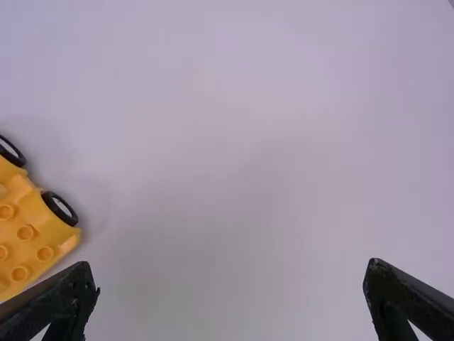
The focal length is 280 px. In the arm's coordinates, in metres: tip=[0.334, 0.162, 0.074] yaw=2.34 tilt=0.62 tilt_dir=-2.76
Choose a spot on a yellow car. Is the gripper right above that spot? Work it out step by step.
Yellow car: pixel (38, 232)
Where the gripper would land: (189, 239)
Gap right in the image ~ -0.089 m
Gap up in the image ~ 0.010 m
Image right, in the arm's axes = (cos(yaw), sin(yaw)) = (cos(2.34), sin(2.34)) = (-0.696, 0.718)
Image up, in the arm's axes = (-sin(yaw), cos(yaw)) = (-0.718, -0.696)
Move = gap right * image right + gap up * image up = -0.089 * (-0.696, 0.718) + 0.010 * (-0.718, -0.696) = (0.055, -0.071) m
Target = tip + move = (0.334, 0.162) + (0.055, -0.071) = (0.389, 0.091) m
Length of the move = sqrt(0.055**2 + (-0.071)**2) = 0.090 m
Lined up (within 0.02 m)? 0.090 >= 0.02, so no
